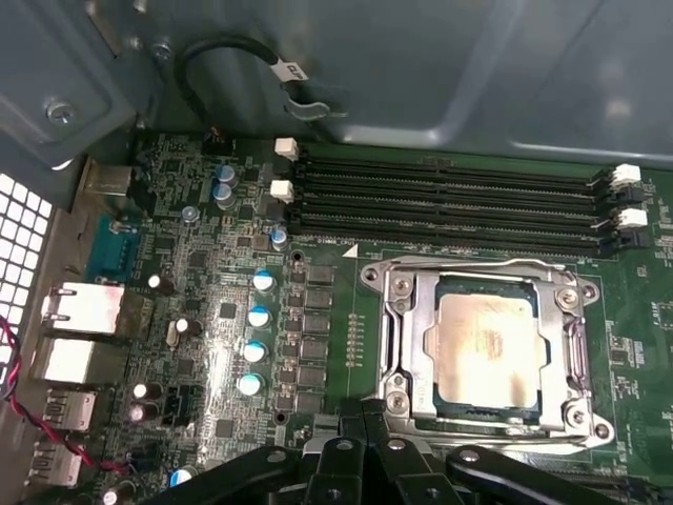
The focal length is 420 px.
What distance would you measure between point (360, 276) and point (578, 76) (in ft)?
0.36

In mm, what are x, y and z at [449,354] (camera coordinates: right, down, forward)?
(45, 38, 164)

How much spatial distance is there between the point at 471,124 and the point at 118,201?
152mm

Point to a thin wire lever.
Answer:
(485, 264)

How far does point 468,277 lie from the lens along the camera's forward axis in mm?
176

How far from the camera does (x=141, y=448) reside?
0.506 feet

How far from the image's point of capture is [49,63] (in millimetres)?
112

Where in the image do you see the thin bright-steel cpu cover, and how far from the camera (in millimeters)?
[415,315], 169 millimeters

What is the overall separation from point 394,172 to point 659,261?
12.4 centimetres

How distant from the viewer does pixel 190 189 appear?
0.623 feet

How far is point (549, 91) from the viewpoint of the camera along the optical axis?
156 millimetres

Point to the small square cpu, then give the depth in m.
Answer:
(487, 352), 0.164 m

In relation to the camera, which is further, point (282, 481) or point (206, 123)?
point (206, 123)

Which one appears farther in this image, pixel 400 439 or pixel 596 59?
pixel 596 59

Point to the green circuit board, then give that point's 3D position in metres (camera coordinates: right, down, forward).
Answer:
[210, 315], at (-0.051, 0.024, 0.174)

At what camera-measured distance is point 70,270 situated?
156mm

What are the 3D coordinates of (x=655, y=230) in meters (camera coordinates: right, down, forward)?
(0.146, -0.012, 0.188)

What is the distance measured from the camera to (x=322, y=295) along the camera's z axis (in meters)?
0.17

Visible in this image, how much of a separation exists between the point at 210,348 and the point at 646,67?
19.0 cm

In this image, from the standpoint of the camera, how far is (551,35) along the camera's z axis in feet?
0.43

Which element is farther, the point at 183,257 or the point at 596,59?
the point at 183,257
